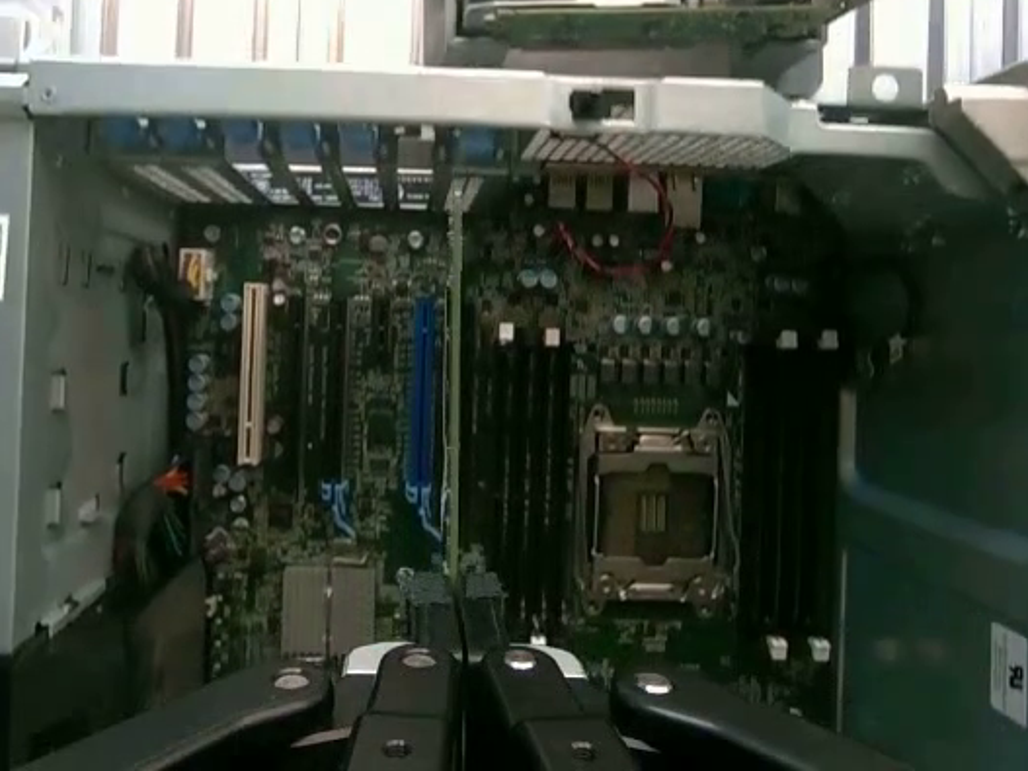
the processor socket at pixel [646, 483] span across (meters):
0.07
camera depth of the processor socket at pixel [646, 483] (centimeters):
37
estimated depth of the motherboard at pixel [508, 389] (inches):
15
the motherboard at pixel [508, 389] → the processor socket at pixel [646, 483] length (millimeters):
82
